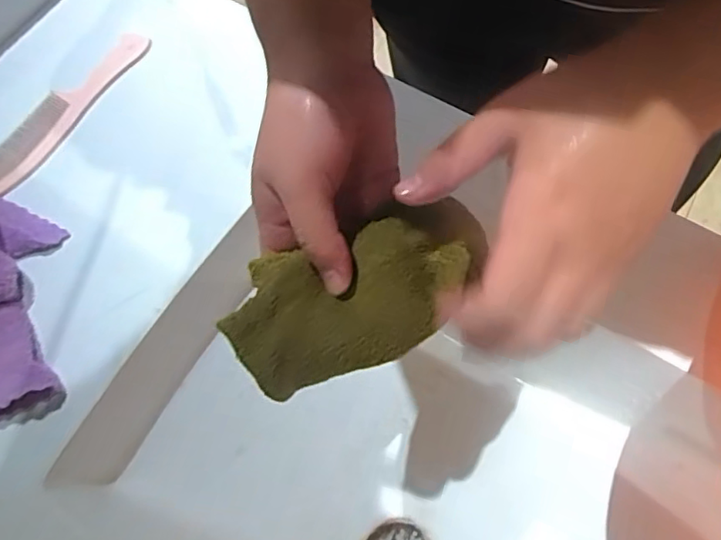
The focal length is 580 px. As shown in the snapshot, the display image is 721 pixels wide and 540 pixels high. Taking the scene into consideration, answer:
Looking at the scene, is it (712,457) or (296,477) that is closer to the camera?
(712,457)

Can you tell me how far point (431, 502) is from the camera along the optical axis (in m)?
0.58

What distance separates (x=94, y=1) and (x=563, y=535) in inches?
28.34

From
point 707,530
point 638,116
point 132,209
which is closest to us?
point 638,116

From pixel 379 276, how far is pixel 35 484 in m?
0.34

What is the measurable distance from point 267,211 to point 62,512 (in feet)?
1.05

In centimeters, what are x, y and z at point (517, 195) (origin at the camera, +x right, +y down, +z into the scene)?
(7.1, -3.4, 24.8)

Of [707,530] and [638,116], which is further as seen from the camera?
[707,530]

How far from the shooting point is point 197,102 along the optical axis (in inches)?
23.50

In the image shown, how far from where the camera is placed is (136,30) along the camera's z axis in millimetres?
616

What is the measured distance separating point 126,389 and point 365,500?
0.24 meters

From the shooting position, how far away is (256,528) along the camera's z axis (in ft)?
1.88

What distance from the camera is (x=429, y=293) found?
0.33 metres

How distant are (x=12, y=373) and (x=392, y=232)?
340 millimetres

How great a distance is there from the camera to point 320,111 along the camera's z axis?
0.978 ft

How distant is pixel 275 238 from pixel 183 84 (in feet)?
1.13

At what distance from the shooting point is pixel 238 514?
57.2cm

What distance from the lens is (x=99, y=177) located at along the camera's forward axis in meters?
0.58

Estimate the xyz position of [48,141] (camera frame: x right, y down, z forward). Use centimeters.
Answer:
(-29.6, -13.0, 59.5)

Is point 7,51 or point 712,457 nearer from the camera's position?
point 712,457

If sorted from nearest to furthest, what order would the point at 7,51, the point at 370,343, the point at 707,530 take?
the point at 370,343
the point at 707,530
the point at 7,51

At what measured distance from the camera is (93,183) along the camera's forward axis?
0.58 m

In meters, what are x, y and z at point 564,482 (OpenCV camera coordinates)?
(0.195, 0.195, 0.551)
